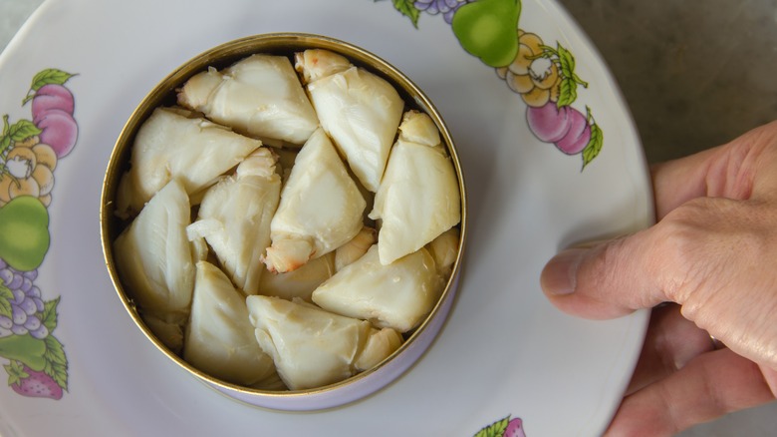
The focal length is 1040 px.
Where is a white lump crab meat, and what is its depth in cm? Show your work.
Position in the image: (161, 260)
Opposite edges: (161, 191), (165, 344)
Size in pixels = √((165 − 161)² + (344 − 191)²) = 153 px
Physical size ≈ 3.7 cm
Depth = focal length × physical size ÷ size in pixels = 1040 × 3.7 ÷ 153 = 25.2 cm
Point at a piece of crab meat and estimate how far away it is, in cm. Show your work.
Position in the image: (316, 341)
Opposite edges: (252, 323), (386, 357)
Size in pixels = √((386 − 252)² + (357 − 323)²) = 138 px
Physical size ≈ 3.3 cm
Depth = focal length × physical size ÷ size in pixels = 1040 × 3.3 ÷ 138 = 24.9 cm
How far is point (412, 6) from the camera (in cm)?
28.0
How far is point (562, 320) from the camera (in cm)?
27.2
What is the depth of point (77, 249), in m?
0.27
